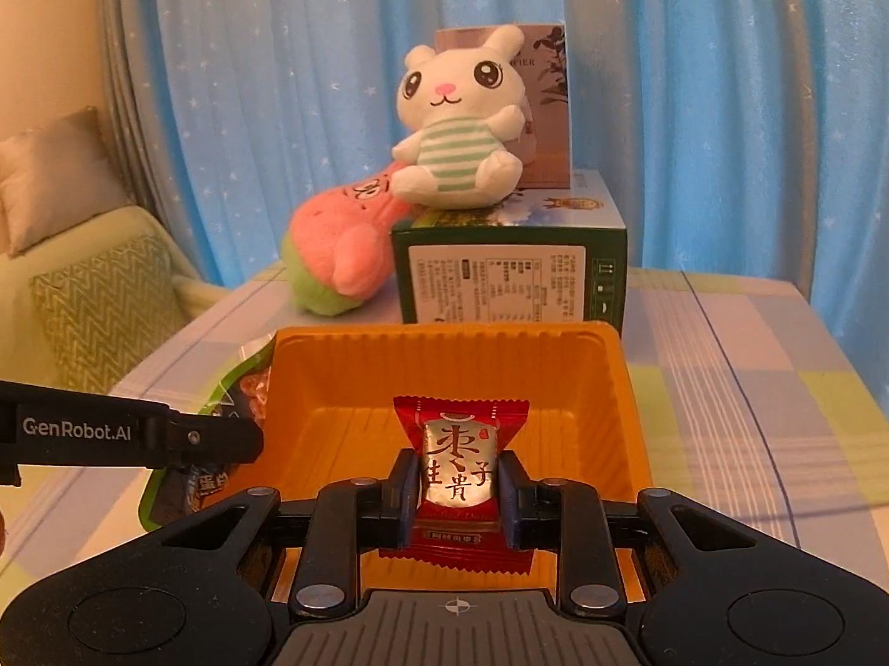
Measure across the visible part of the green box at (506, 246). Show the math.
Physical size ≈ 19.9 cm
Edges: (392, 242), (626, 251)
Size in the image = √((626 - 392)² + (251 - 242)²) = 234 px
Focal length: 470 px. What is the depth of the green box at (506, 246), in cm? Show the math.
Distance from the camera = focal length × physical size / size in the image = 470 × 19.9 / 234 = 40.0 cm
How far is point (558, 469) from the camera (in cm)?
31.1
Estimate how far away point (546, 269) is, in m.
0.383
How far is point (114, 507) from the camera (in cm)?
29.8
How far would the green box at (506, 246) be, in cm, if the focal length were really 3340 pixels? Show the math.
Distance from the camera = focal length × physical size / size in the image = 3340 × 19.9 / 234 = 284.0 cm
